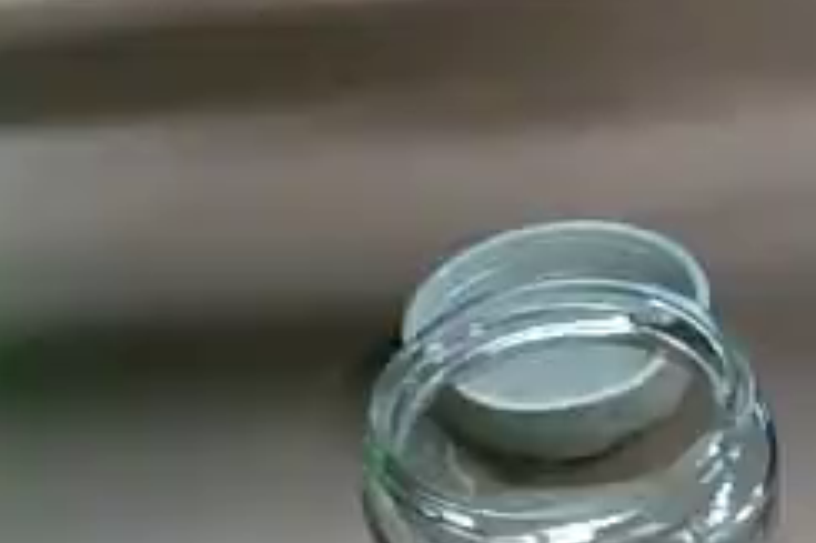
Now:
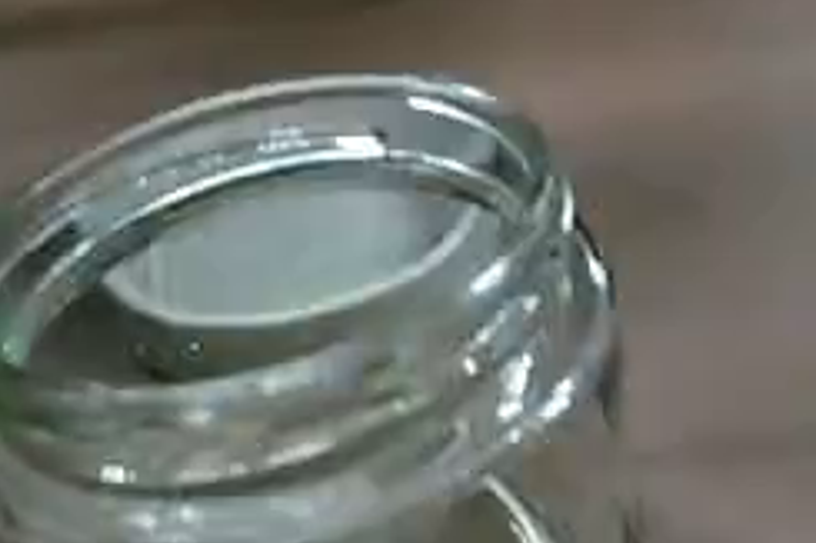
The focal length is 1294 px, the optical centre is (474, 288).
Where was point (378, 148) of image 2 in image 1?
[628, 325]
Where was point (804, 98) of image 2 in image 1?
out of view
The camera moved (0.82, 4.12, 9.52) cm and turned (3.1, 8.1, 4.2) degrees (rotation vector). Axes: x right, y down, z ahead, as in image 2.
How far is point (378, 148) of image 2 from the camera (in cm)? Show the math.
Match in image 1: (628, 325)
Lens distortion: small
With the camera's turn undone = (628, 325) rotated by (-3.1, -8.1, -4.2) degrees = (449, 390)
Shift in y = 390 − 148 = 242 px
Pixels from centre = 390 − 288 = 102 px
Depth = (focal length × move down − pixels from centre × move ahead) ÷ shift = (1294 × 4.12 − 102 × 9.52) ÷ 242 = (5331.28 − 971.04) ÷ 242 = 4360.24 ÷ 242 = 18.0 cm
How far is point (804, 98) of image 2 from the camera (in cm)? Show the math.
Match in image 1: out of view, so can't triangulate
Estimated depth ≈ 30.7 cm
